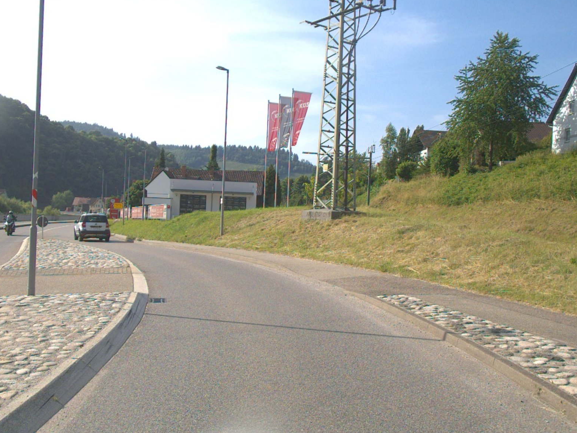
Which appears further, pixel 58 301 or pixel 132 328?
pixel 58 301

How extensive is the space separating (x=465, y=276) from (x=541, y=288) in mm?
2239

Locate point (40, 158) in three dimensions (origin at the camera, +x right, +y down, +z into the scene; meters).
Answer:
(-4.19, -0.94, 10.04)

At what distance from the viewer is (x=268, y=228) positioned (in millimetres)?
27129

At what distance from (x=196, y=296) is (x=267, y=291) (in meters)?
1.57

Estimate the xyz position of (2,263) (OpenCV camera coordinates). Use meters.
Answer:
(-8.56, 1.33, 17.76)

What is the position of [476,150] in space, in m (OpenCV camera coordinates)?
(23.26, -7.84, 75.21)

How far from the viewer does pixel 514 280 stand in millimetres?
11083

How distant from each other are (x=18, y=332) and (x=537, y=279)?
9.14 metres

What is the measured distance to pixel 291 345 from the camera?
688 centimetres

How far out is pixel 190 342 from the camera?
6961mm

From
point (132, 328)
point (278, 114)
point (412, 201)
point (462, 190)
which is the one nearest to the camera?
point (132, 328)

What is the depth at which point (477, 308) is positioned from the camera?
9379 mm

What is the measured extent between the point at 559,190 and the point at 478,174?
18.1 metres

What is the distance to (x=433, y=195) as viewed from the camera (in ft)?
215

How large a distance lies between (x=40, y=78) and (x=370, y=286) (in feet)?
24.1

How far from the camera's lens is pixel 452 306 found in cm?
942

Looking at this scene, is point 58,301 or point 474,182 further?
point 474,182

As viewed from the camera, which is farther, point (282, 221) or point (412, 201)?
point (412, 201)

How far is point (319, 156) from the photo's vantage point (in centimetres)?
2588

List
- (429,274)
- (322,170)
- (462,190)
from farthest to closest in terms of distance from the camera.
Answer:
(462,190)
(322,170)
(429,274)

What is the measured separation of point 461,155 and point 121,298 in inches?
2345

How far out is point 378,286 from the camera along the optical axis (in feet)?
40.7
